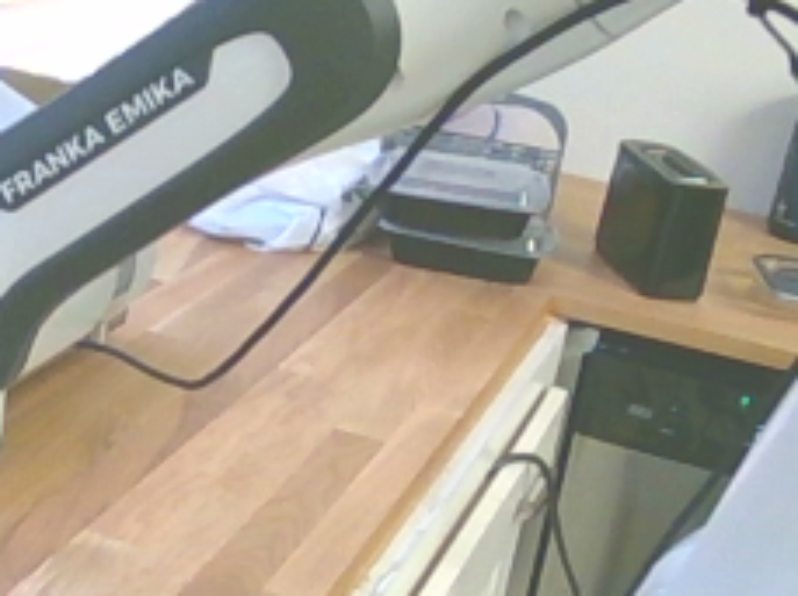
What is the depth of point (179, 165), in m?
0.464
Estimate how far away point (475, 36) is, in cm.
45.6
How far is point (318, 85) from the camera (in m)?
0.445
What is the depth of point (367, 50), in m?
0.441
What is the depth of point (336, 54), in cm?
44.1
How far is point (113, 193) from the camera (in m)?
0.471
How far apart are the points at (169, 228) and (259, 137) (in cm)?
4.6
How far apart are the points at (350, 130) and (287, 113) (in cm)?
2.8
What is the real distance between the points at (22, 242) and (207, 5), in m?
0.104
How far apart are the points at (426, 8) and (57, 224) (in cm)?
14.5
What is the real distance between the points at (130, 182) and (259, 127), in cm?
4.9
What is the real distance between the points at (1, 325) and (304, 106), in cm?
13.5
